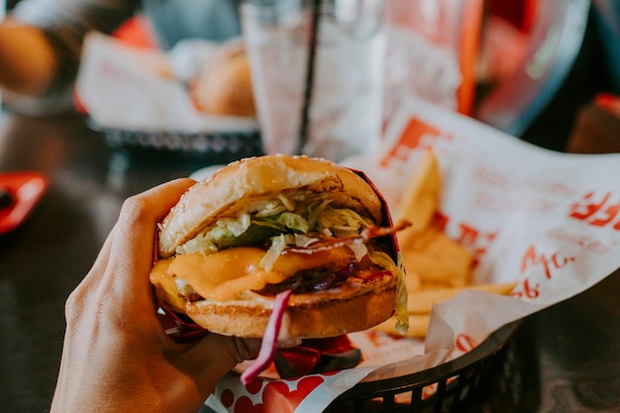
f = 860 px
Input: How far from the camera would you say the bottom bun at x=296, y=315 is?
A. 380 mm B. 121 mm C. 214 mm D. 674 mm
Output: A
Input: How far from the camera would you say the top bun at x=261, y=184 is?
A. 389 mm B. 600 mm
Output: A
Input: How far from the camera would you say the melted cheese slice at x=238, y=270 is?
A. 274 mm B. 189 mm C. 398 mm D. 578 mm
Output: C
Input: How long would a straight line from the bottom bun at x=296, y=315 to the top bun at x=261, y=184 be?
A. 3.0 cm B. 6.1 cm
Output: B
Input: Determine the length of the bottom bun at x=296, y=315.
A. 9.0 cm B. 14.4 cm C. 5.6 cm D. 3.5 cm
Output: A
